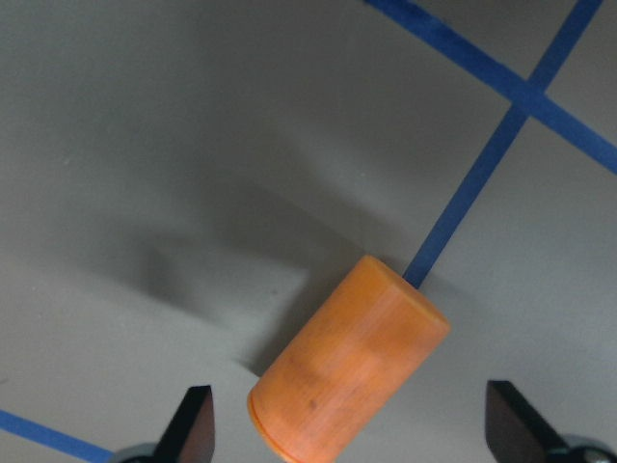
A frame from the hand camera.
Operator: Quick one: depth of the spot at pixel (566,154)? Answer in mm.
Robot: 195
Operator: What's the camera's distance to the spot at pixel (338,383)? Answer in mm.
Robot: 176
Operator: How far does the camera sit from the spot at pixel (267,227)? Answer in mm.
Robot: 189
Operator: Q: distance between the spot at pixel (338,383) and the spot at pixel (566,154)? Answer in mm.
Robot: 139
